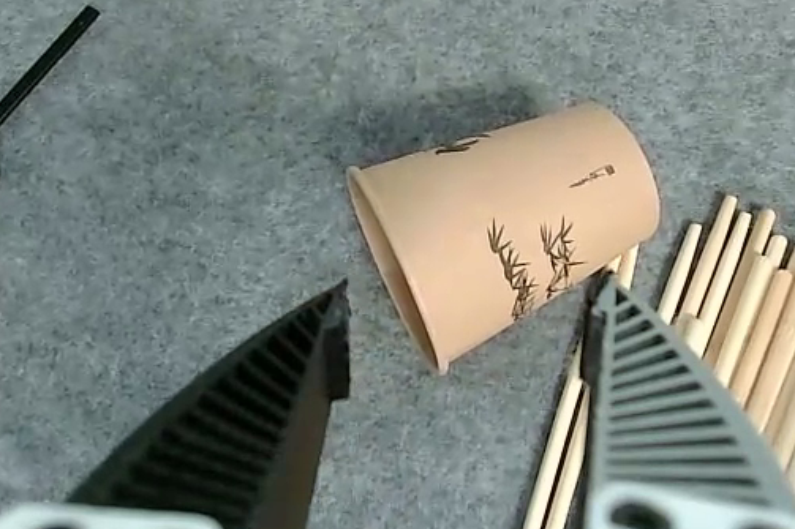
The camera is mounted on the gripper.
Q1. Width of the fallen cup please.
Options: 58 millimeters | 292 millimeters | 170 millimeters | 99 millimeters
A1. 58 millimeters

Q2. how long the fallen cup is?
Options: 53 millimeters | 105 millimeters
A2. 105 millimeters

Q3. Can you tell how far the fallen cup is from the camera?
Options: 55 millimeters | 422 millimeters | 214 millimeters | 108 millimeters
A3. 214 millimeters

